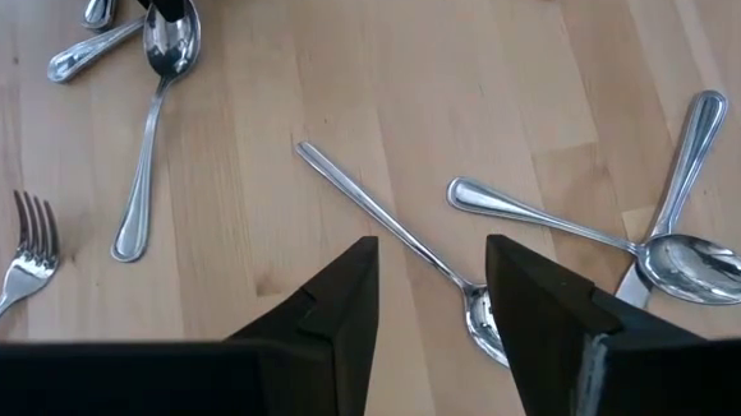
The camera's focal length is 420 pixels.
Operator: which direction should the robot hand go, and how much, to face the slim shiny utensil at (171, 38) straight on
Robot: 15.3 centimeters left; 5.2 centimeters up
Operator: which direction should the robot hand go, and how much, to face the slim silver utensil at (35, 262) straight on
Robot: 23.0 centimeters left; 7.6 centimeters down
Operator: which direction should the robot hand go, and how much, to face the spoon at (694, 268) straight on
Robot: 16.0 centimeters right; 7.0 centimeters down
Operator: what is distance of the spoon at (694, 268) to the camera
Robot: about 23.3 centimeters
Operator: distance camera the slim silver utensil at (35, 262)
Robot: about 25.2 centimeters
Operator: how much further forward from fingertips to the slim shiny utensil at (171, 38)
Robot: about 18.6 centimeters
